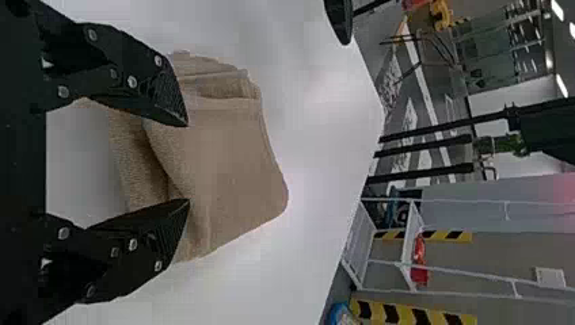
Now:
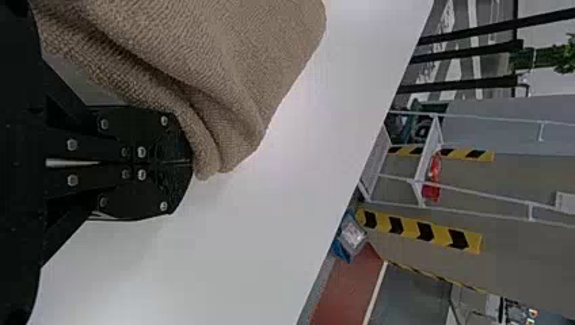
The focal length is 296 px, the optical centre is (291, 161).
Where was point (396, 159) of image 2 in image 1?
[383, 243]
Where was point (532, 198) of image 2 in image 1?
[513, 275]
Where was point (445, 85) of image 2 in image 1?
[419, 173]
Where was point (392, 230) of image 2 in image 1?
[388, 320]
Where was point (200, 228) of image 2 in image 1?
[231, 287]
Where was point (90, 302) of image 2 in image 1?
out of view
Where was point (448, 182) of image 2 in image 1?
[433, 264]
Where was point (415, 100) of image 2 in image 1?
[393, 188]
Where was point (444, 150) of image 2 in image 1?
[425, 233]
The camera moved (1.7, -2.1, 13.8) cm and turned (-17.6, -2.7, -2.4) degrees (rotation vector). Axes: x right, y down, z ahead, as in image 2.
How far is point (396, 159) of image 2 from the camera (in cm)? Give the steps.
Same point in image 1: (383, 243)
Lens distortion: small
With the camera's turn undone = (383, 243) rotated by (17.6, 2.7, 2.4) degrees = (393, 155)
Disparity in y = 155 − 159 = -4 px, too small to triangulate
Depth by eye ≈ 231.4 cm
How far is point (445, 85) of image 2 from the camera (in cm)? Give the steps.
Same point in image 1: (419, 173)
Lens distortion: small
With the camera's turn undone = (419, 173) rotated by (17.6, 2.7, 2.4) degrees = (442, 85)
Disparity in x = 442 − 445 = -3 px, too small to triangulate
Depth by eye ≈ 188.2 cm
